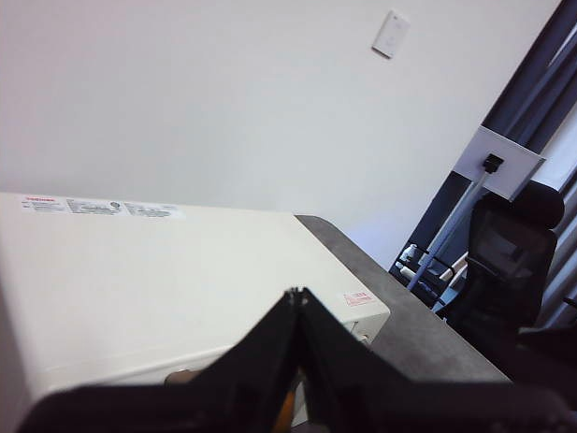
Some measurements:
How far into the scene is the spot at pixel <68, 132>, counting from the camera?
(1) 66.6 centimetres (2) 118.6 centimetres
1
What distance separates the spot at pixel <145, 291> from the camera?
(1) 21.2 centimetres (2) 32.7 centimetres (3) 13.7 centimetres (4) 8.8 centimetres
2
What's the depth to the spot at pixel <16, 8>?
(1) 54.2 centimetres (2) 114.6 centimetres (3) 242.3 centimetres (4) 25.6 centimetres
1
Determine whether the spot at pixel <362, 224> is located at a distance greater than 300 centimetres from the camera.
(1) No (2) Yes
1
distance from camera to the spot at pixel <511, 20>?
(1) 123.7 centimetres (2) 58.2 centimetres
1
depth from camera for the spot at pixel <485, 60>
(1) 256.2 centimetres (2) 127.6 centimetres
2
